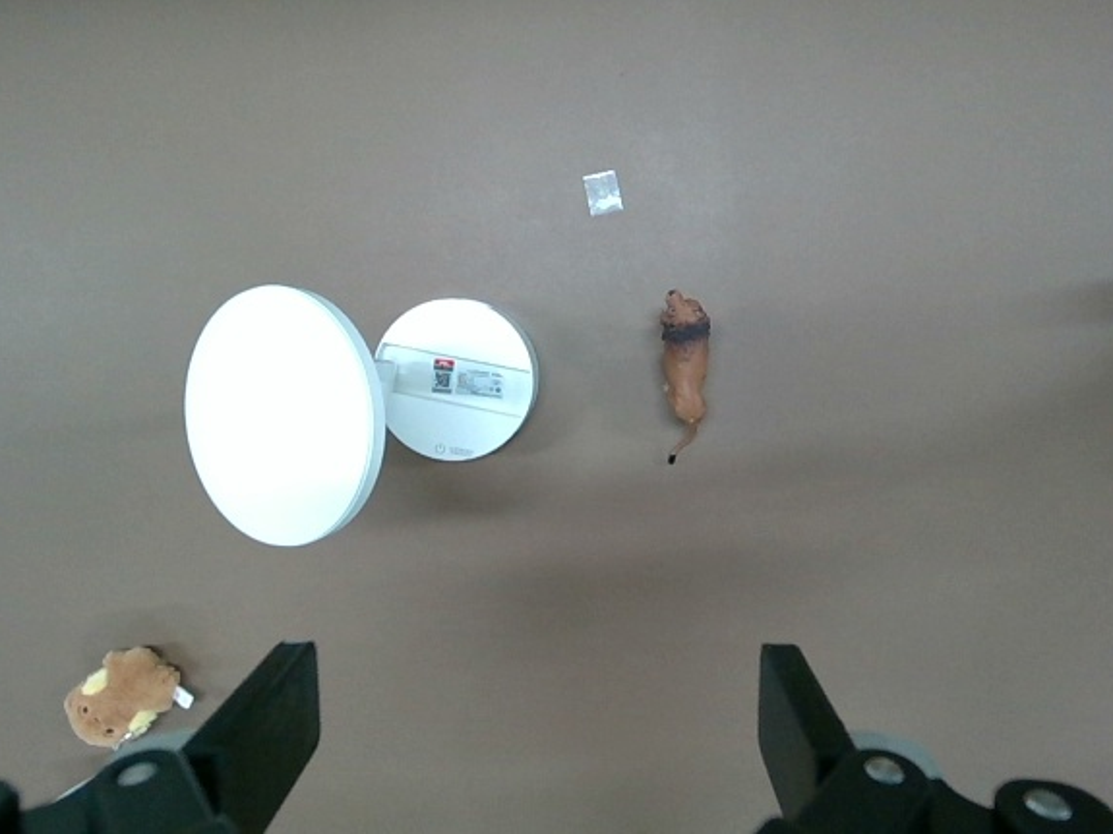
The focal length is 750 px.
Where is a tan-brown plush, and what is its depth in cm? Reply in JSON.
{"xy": [120, 699], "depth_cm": 58.7}
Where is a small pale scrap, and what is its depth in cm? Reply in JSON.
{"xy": [602, 184], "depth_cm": 56.3}
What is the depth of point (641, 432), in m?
0.579
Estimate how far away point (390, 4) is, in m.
0.558
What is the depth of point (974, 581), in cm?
57.7
